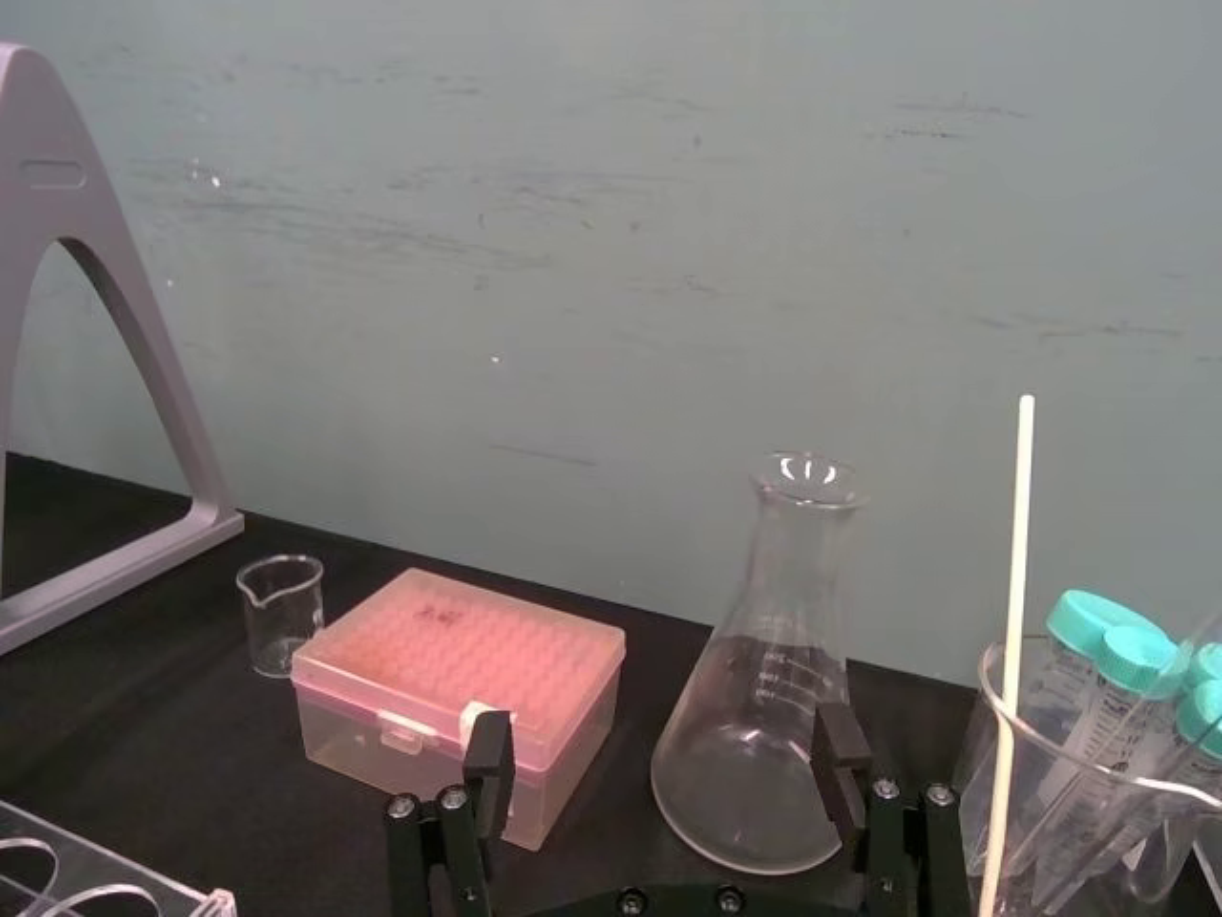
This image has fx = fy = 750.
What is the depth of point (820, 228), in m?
0.586
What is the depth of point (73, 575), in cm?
40.7
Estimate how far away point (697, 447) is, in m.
0.684
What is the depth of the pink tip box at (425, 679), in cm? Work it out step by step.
True size ≈ 12.6 cm
Edges: (317, 635), (596, 748)
Size in the image = sqrt((596 - 317)^2 + (748 - 635)^2) = 301 px
Depth = focal length * true size / size in the image = 750 * 12.6 / 301 = 31.4 cm
